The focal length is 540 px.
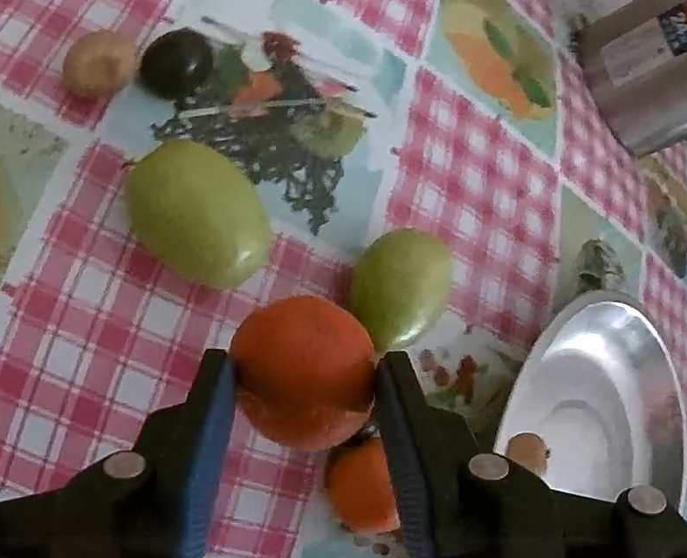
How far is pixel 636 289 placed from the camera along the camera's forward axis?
0.367 meters

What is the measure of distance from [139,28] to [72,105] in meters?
0.046

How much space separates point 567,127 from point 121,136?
29.9cm

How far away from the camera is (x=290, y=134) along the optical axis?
21.9 cm

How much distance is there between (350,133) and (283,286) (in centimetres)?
7.9

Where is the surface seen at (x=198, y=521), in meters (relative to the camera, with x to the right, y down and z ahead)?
(-0.022, 0.039, 0.078)

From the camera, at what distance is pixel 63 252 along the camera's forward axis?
160 millimetres

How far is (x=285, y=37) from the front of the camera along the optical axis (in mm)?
226

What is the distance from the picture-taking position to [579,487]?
0.960 ft

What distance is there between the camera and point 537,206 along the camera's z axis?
0.307m

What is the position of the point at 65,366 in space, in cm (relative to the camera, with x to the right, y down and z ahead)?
(-8.8, 3.0, 15.5)

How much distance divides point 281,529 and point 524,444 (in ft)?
0.402

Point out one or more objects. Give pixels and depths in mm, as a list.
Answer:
- small orange fruit (366, 485): 183 mm

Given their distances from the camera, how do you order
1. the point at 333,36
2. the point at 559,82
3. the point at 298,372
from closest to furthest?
the point at 298,372
the point at 333,36
the point at 559,82

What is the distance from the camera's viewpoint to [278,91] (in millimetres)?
219

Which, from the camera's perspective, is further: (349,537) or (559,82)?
(559,82)

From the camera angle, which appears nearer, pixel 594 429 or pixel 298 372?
pixel 298 372

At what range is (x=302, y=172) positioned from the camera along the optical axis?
21.9cm
